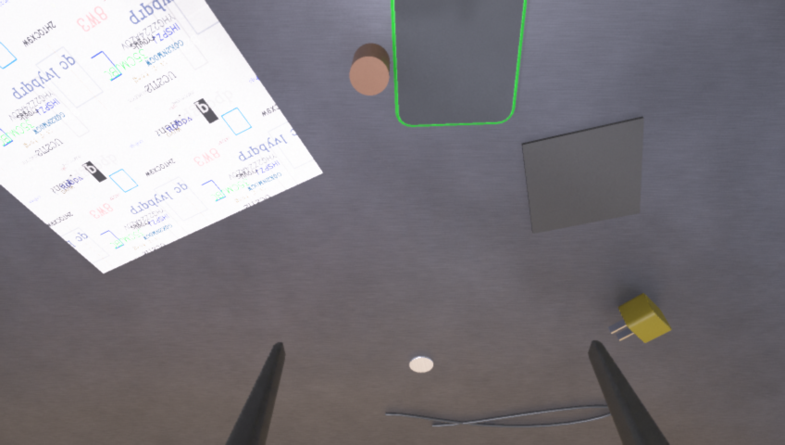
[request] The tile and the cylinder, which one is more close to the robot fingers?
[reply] cylinder
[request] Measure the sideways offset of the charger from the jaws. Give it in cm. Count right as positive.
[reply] +18.2
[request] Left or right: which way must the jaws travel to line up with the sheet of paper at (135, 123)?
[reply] left
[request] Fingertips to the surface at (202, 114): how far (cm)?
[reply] 23.8
